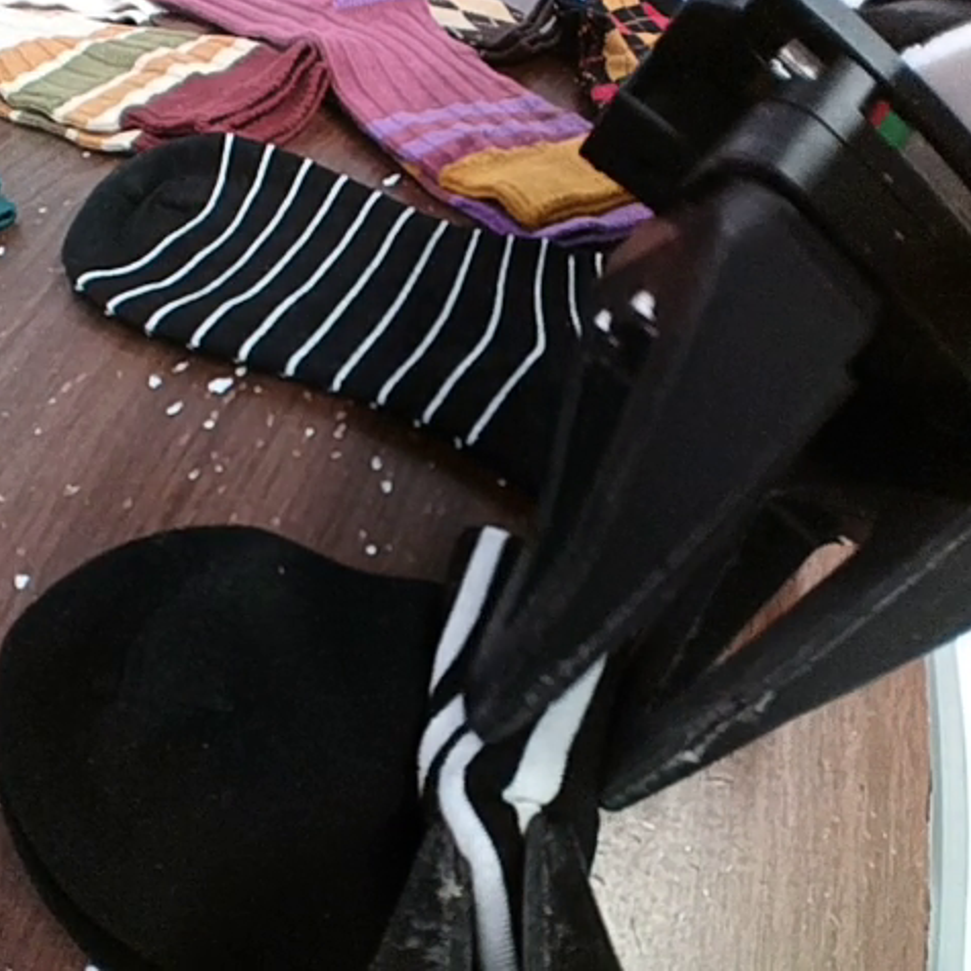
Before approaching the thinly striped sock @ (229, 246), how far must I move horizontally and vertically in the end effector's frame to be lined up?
You'd move 7 centimetres left and 8 centimetres up.
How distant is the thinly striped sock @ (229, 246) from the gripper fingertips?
15 centimetres.
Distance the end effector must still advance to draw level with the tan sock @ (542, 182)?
16 centimetres.
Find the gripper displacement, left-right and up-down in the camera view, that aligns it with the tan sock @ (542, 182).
1 centimetre right, 9 centimetres up.
